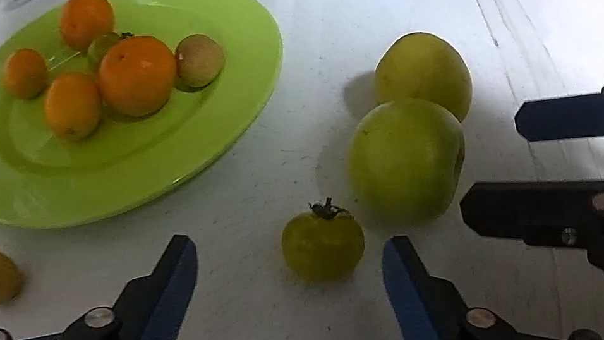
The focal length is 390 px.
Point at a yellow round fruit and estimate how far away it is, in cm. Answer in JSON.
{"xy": [424, 78], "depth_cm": 16.2}
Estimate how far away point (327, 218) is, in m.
0.14
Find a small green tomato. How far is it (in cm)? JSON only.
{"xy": [323, 244], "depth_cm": 12.9}
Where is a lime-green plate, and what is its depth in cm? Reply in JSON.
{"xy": [230, 43], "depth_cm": 22.7}
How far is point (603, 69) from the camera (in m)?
0.24
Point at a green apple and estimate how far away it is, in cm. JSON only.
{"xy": [407, 160], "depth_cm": 13.1}
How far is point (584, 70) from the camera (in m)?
0.24
